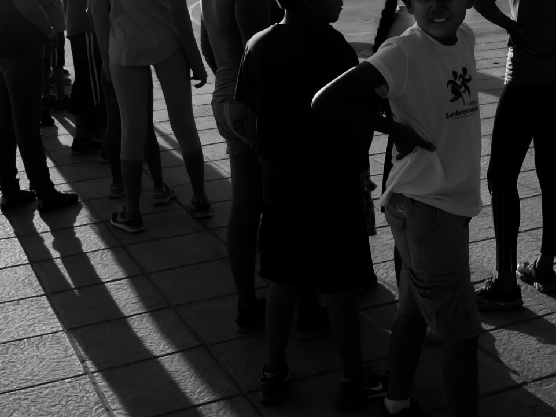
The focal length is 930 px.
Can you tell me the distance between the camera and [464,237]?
2.60 meters

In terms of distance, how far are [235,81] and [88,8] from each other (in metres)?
2.07

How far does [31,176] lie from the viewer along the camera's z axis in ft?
18.1

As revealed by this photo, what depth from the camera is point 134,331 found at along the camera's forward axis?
3929mm

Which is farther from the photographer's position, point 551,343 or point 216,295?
point 216,295

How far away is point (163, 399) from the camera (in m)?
3.35

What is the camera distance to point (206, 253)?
15.5 feet

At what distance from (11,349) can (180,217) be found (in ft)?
5.30

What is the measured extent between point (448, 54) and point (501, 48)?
7.01 m

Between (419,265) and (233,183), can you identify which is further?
(233,183)

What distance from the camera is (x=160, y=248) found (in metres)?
4.84

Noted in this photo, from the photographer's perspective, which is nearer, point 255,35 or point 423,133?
point 423,133

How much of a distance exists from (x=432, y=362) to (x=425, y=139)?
1190 mm

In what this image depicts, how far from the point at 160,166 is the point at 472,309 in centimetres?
334

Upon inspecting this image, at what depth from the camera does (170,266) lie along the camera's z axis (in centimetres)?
460

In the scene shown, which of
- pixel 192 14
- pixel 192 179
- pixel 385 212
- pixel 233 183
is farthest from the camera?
pixel 192 14

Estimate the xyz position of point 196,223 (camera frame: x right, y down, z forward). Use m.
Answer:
(-0.44, 0.08, 5.17)

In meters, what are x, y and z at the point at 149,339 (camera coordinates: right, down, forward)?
(-0.51, 0.52, 3.84)

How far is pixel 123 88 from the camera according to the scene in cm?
494

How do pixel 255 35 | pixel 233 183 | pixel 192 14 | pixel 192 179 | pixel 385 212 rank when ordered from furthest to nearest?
pixel 192 14 > pixel 192 179 > pixel 233 183 > pixel 255 35 > pixel 385 212

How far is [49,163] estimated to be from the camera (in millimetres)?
6775

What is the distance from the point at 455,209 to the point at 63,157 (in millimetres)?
4755

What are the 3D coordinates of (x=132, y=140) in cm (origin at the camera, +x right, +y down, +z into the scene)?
(-77, -36, 497)
